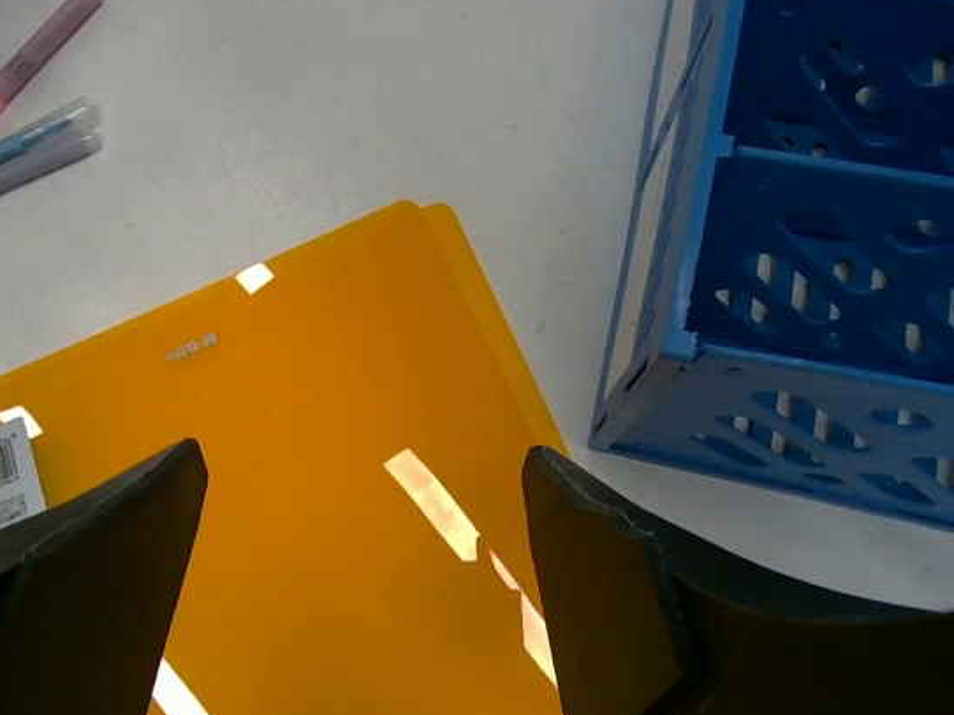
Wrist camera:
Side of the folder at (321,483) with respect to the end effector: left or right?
left
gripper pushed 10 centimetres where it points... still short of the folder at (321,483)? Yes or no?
no
